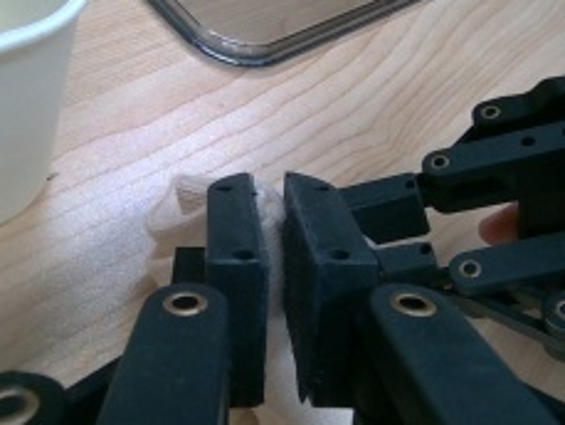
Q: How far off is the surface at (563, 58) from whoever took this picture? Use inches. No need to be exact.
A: 13 in
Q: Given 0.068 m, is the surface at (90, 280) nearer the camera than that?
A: no
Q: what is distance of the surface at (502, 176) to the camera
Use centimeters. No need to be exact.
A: 17 cm
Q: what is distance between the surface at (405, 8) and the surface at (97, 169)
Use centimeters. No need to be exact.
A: 20 cm
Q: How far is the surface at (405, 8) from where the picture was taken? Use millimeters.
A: 295 mm
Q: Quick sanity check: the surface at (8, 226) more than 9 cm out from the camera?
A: yes
